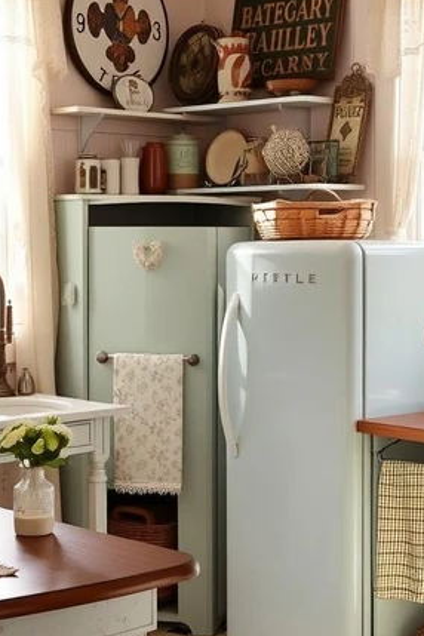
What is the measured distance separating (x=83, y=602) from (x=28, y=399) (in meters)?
2.73

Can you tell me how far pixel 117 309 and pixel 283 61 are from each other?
128 centimetres

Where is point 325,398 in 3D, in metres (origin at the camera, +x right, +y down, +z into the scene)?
(0.37, 0.26, 4.26)

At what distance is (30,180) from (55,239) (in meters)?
0.27

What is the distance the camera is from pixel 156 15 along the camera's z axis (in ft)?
19.5

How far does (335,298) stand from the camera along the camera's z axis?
166 inches

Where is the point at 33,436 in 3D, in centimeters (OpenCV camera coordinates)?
(-40, 27, 298)

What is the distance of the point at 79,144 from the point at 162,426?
136 cm

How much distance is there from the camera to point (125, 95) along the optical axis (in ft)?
18.9

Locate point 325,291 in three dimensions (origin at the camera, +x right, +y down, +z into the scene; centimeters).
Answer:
(37, -9, 425)

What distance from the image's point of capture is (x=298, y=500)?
435 centimetres

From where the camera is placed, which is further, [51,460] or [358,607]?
[358,607]

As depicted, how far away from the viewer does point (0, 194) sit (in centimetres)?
554

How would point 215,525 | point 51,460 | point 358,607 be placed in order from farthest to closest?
point 215,525
point 358,607
point 51,460

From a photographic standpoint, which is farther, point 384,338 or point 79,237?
point 79,237

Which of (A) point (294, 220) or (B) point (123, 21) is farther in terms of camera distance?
(B) point (123, 21)

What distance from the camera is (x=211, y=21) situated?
6.08 meters

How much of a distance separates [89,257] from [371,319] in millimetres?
1579

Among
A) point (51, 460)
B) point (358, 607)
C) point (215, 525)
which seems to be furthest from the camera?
point (215, 525)

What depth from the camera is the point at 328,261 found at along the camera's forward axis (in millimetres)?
4241

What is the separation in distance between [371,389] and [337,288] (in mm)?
346

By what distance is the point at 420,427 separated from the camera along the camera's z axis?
4035mm

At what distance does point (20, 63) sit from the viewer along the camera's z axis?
547 cm
